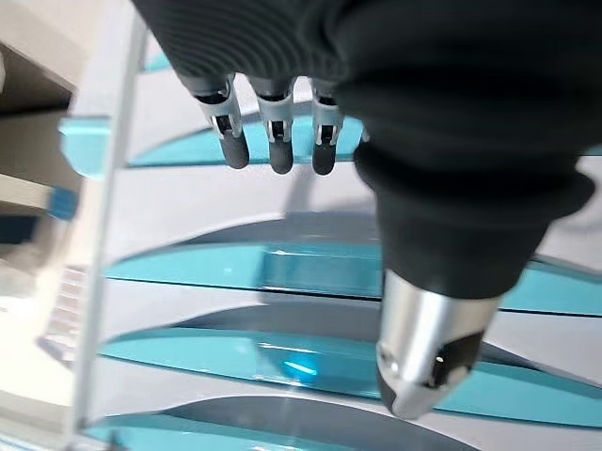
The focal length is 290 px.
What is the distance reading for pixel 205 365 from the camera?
0.211 metres

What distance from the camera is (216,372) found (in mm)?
207

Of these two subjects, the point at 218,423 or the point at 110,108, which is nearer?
the point at 218,423

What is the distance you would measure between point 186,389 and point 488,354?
0.202 m

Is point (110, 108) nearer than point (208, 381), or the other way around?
point (208, 381)

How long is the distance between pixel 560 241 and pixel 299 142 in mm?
181

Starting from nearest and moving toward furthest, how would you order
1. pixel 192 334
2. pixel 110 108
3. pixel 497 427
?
pixel 497 427 → pixel 192 334 → pixel 110 108

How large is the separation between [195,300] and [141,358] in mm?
64

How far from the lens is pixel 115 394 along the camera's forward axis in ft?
0.766

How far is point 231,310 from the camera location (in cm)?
21.4

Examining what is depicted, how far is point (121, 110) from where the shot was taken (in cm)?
30.4

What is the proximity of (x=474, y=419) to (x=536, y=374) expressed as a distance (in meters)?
0.042

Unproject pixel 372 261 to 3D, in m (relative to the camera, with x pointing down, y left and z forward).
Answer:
(0.010, -0.052, 0.188)

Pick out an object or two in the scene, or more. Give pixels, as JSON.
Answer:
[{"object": "lowest drawers", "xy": [311, 272]}]

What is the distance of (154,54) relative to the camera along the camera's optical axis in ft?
0.989

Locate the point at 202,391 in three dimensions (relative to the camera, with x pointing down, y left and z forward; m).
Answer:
(0.106, 0.066, 0.209)

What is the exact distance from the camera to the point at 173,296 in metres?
0.232

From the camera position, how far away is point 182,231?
0.247 metres
